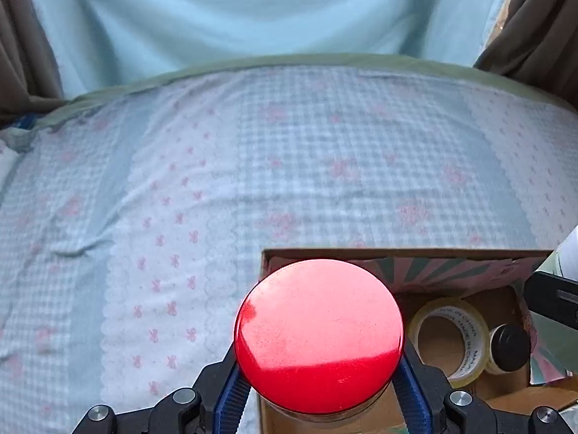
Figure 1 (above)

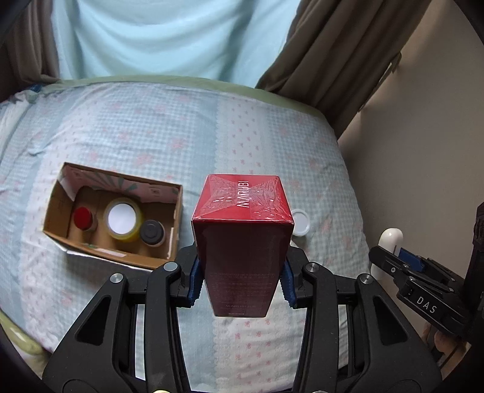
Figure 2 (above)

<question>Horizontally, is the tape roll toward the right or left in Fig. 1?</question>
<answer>Right</answer>
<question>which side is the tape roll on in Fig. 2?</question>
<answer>Left</answer>
